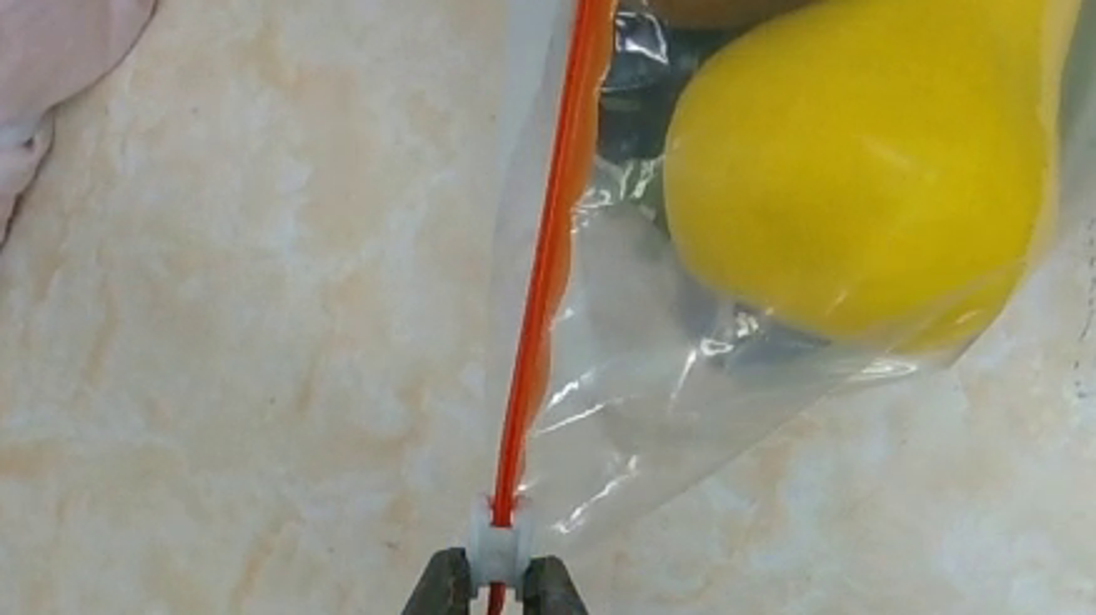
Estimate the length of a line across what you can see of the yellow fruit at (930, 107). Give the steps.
Physical span ≈ 6.2 cm
Edge pixels: (697, 78), (1057, 124)
Span in the image = sqrt((1057 - 697)^2 + (124 - 78)^2) = 363 px
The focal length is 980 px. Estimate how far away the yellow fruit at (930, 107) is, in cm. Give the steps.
Depth = focal length * physical span / span in the image = 980 * 6.2 / 363 = 16.7 cm
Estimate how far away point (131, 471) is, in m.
0.514
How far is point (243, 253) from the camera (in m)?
0.462
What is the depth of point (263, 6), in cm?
43.9
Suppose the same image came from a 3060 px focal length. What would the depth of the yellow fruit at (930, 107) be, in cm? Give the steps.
Depth = focal length * physical span / span in the image = 3060 * 6.2 / 363 = 52.3 cm
